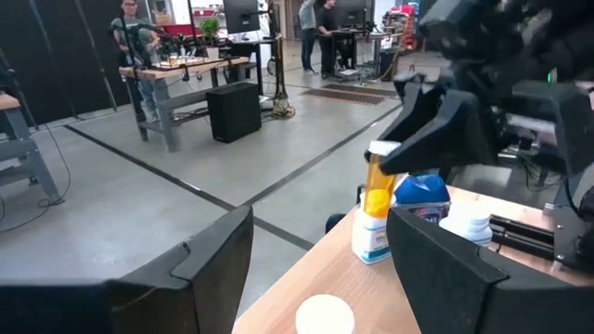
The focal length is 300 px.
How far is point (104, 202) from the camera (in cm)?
234.5
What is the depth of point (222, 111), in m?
3.269
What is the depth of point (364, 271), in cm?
36.0
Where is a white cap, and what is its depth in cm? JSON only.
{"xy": [325, 316], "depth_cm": 23.4}
